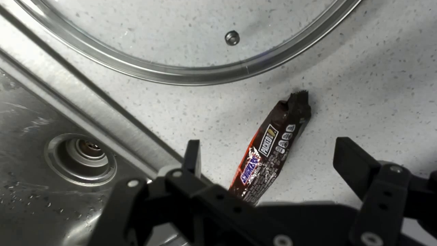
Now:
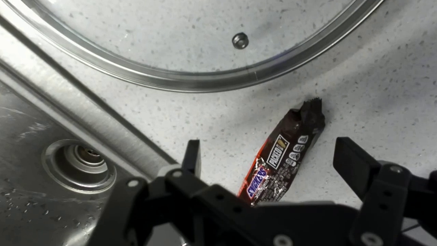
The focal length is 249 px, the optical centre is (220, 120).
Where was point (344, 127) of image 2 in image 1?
[330, 118]
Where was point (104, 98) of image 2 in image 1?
[108, 92]
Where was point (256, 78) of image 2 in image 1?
[247, 72]
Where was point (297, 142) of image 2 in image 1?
[285, 130]
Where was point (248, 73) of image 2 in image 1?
[240, 67]
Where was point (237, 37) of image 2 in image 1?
[229, 35]
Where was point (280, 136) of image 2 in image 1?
[270, 125]
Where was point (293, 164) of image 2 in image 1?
[282, 151]
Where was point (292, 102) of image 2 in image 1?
[281, 95]
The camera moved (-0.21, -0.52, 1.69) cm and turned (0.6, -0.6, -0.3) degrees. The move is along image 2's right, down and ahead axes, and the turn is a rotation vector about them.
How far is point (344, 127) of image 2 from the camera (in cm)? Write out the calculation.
Match in image 1: (330, 118)
Lens distortion: small
Without the rotation = (330, 118) rotated by (-0.6, 0.6, 0.3) degrees = (333, 121)
Shift in x = 333 - 344 = -11 px
Pixels from centre = 333 - 220 = 113 px
Depth = (focal length · move right - pixels from centre · move ahead) / shift = (249 · (-0.21) - 113 · 1.69) / (-11) = (-52.29 - 190.97) / (-11) = -243.26 / (-11) = 22.1 cm
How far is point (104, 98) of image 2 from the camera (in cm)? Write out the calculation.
Match in image 1: (108, 92)
Lens distortion: small
Without the rotation = (108, 92) rotated by (-0.6, 0.6, 0.3) degrees = (111, 94)
Shift in x = 111 - 104 = 7 px, too small to triangulate
Estimated depth ≈ 19.8 cm
